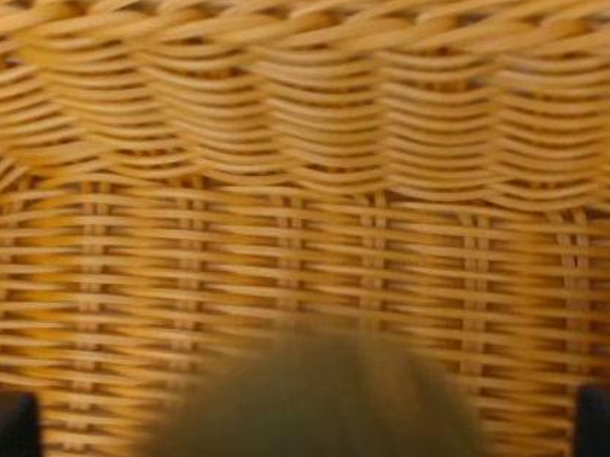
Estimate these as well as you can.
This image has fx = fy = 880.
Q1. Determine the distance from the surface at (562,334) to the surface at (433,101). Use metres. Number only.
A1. 0.092

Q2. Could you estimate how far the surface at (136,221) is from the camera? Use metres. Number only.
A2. 0.296

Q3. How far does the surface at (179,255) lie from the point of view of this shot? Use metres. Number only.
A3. 0.294

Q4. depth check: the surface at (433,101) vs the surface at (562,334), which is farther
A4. surface at (562,334)

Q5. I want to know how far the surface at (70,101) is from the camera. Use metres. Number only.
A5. 0.260

